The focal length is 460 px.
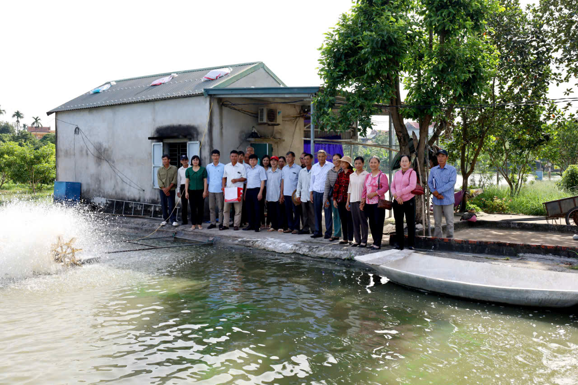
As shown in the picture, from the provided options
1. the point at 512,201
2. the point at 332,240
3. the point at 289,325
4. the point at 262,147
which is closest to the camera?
the point at 289,325

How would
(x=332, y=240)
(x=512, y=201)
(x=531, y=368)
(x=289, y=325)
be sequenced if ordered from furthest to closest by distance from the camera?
1. (x=512, y=201)
2. (x=332, y=240)
3. (x=289, y=325)
4. (x=531, y=368)

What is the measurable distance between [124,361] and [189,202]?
778 centimetres

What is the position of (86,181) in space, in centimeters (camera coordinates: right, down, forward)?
(-745, -40, 1702)

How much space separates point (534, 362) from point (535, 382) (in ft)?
1.52

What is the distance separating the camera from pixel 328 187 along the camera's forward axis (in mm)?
9953

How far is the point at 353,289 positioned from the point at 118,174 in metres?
11.0

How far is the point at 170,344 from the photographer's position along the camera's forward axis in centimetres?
511

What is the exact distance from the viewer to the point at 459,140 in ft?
53.8

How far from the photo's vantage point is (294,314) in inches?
239

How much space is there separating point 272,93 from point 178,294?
614 centimetres

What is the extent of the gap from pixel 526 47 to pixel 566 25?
119 cm

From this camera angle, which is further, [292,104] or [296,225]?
[292,104]

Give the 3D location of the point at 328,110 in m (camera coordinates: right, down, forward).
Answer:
(0.91, -1.86, 10.49)

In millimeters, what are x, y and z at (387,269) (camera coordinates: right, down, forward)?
(1523, 1190, 7160)

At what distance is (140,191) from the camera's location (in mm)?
15016

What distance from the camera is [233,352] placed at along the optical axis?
4895 mm

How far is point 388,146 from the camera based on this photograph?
14391 millimetres

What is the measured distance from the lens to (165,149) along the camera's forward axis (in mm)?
14172

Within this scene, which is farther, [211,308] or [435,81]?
[435,81]

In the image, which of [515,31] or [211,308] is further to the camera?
[515,31]

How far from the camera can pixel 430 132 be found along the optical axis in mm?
30219

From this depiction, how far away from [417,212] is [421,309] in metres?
5.40
